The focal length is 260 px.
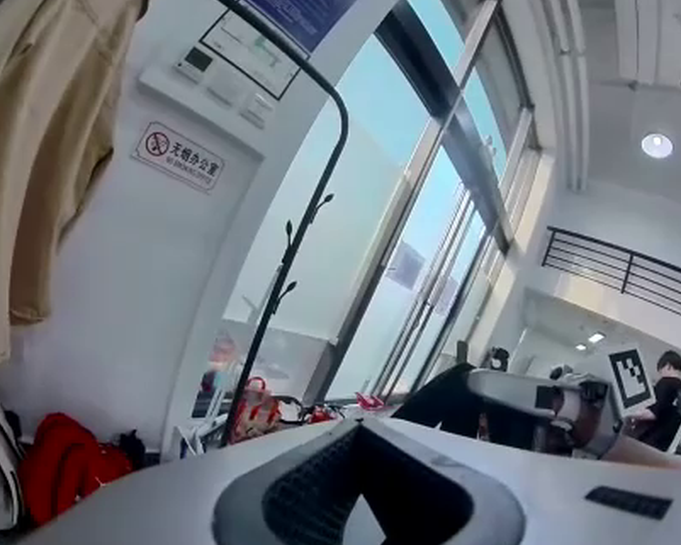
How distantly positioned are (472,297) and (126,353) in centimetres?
350.5

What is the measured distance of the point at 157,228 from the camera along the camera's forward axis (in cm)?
67.8

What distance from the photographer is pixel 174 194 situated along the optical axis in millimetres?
687

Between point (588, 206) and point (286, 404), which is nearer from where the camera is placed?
point (286, 404)

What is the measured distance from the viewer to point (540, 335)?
3.996m

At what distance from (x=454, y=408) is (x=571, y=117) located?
16.564 ft

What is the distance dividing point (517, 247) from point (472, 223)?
4.937 feet

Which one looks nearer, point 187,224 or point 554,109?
point 187,224

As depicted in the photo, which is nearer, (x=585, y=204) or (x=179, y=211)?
(x=179, y=211)

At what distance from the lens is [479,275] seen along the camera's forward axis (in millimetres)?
3111

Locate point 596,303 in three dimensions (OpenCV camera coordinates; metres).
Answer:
(4.444, 0.443, 3.245)

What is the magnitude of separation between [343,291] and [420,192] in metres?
0.899

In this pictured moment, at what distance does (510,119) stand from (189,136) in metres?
3.860

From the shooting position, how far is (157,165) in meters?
0.635

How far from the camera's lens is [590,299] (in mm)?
3331

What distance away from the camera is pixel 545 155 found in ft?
11.449

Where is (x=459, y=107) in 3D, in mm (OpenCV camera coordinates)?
(907, -1315, 1730)

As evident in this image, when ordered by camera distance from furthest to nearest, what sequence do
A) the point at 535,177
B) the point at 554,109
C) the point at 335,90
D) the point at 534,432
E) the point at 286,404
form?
1. the point at 535,177
2. the point at 554,109
3. the point at 286,404
4. the point at 335,90
5. the point at 534,432

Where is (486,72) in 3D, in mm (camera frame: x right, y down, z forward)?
(1542, -2238, 2193)

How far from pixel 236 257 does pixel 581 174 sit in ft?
19.553

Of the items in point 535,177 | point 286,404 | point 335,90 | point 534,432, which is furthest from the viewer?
point 535,177

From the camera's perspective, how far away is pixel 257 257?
1242mm

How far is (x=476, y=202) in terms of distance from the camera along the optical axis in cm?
251.1
